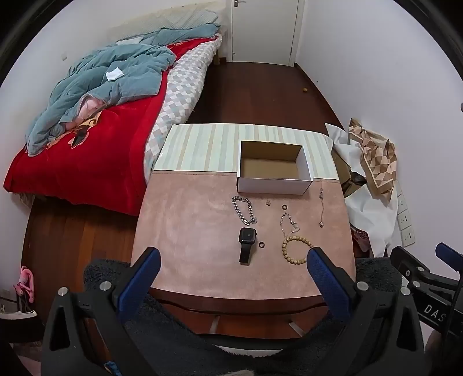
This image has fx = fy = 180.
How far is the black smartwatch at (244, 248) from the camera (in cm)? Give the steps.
Actual span ≈ 7.8 cm
Edges: (242, 263), (249, 227)
Span in the image = √((249 − 242)² + (263 − 227)²) = 37 px
Depth = focal length × actual span ÷ span in the image = 180 × 7.8 ÷ 37 = 37.9 cm
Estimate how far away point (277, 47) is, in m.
1.677
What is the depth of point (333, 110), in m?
1.281
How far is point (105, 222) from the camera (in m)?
0.872
